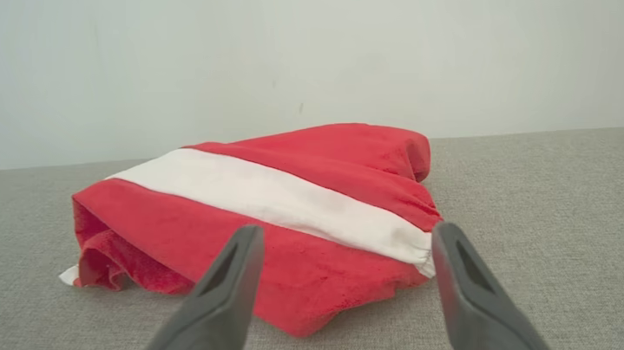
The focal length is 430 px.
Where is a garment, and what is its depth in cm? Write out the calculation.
Location: (321, 183)
Edges: (78, 264), (438, 213)
Size in the image = √((438 − 78)² + (264 − 213)²) = 364 px
True size ≈ 20.6 cm
Distance from the camera = focal length × true size ÷ size in the image = 430 × 20.6 ÷ 364 = 24.3 cm
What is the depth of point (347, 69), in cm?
60.7
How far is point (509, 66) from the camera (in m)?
0.588
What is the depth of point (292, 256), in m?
0.210
